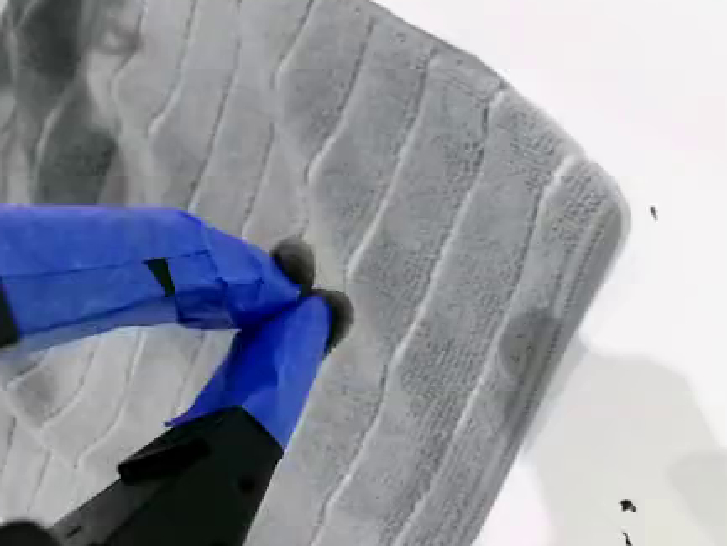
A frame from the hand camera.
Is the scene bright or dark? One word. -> Bright
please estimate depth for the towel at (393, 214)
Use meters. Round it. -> 0.22
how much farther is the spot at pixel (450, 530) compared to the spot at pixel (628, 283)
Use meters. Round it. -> 0.04
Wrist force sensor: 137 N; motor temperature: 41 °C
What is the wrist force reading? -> It reads 137 N.
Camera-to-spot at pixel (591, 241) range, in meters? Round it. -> 0.19
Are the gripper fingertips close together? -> Yes, they're nearly touching.
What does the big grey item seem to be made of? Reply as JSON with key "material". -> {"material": "fabric"}
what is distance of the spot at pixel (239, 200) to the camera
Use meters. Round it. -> 0.25
